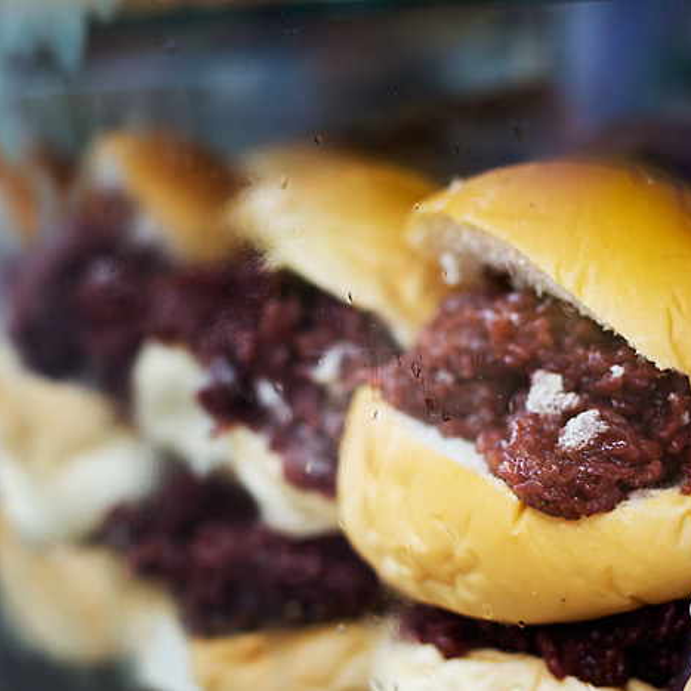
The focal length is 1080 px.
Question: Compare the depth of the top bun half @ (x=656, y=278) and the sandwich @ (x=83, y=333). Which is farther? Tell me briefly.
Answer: The sandwich is more distant.

